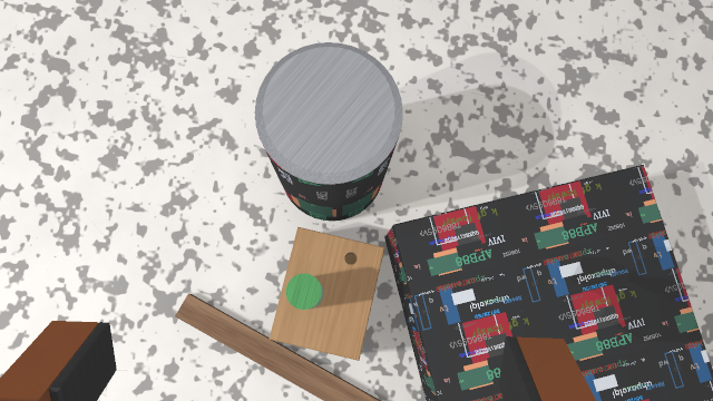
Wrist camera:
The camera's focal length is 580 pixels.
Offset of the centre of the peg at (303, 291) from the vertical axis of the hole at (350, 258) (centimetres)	3
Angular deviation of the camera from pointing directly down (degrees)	10
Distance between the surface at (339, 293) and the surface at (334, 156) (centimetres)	9
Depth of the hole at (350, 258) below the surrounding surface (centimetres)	1
